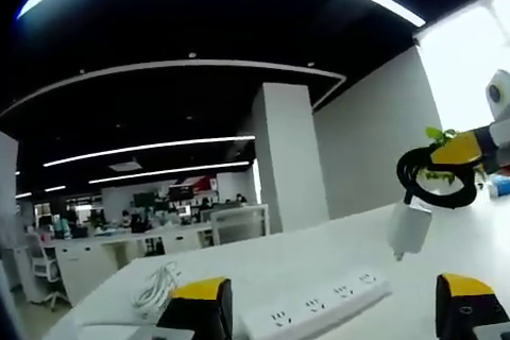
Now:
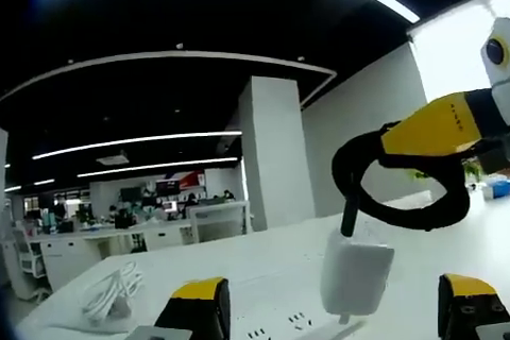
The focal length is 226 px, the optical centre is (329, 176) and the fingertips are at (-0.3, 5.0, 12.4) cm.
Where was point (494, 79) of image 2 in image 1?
[494, 112]
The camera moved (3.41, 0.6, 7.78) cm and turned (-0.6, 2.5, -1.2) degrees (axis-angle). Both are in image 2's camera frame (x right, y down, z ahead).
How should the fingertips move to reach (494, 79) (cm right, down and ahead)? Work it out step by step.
Same point in image 1: (494, 112)
Lens distortion: too large to triangulate
Depth by eye ≈ 13.3 cm
Right of the camera ≈ 13.3 cm
Down from the camera ≈ -7.9 cm
Offset = (right, down, depth) - fingertips = (13.3, -7.9, 13.3) - (-0.3, 5.0, 12.4) = (13.6, -12.9, 0.9) cm
Between the fingers? no
